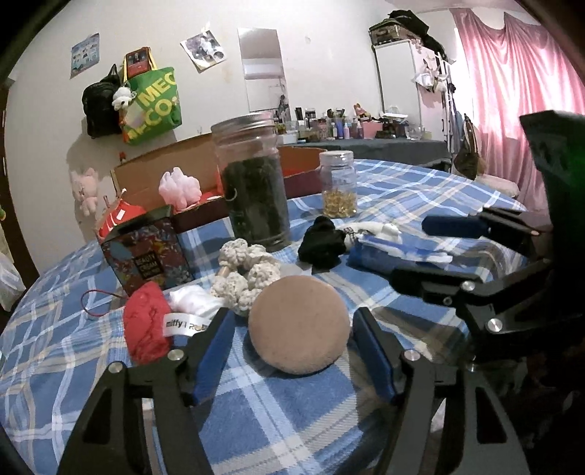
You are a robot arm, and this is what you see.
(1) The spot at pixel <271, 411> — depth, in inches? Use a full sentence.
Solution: In camera coordinates, the spot at pixel <271, 411> has a depth of 3.3 inches.
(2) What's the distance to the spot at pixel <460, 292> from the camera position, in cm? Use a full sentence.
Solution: From the lens, the spot at pixel <460, 292> is about 8.3 centimeters away.
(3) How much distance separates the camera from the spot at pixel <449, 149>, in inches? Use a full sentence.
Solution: The distance from the camera to the spot at pixel <449, 149> is 64.3 inches.
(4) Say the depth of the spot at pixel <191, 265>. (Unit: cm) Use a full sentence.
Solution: In this image, the depth of the spot at pixel <191, 265> is roughly 19.8 centimeters.
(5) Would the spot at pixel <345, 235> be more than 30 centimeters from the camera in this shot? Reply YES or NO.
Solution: NO
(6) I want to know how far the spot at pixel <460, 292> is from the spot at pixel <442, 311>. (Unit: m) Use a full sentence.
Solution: From the spot at pixel <460, 292> to the spot at pixel <442, 311> it is 0.040 meters.
